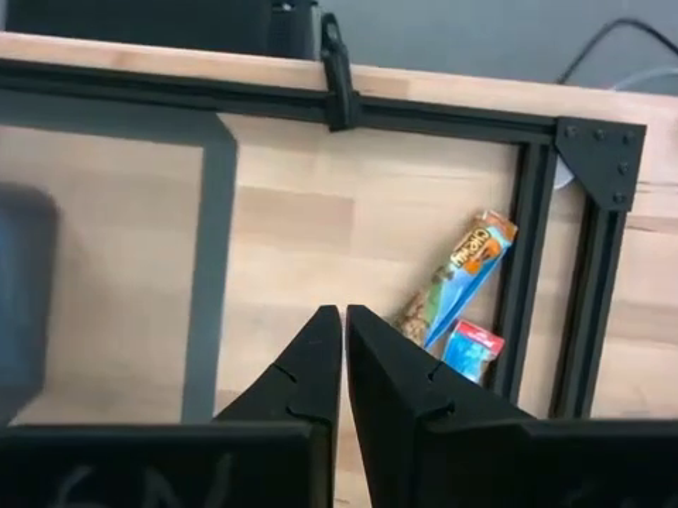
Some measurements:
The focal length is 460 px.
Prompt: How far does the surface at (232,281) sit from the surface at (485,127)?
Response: About 21.9 cm.

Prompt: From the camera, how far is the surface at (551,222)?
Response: About 35.4 cm.

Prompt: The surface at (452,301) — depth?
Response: About 34.3 cm.

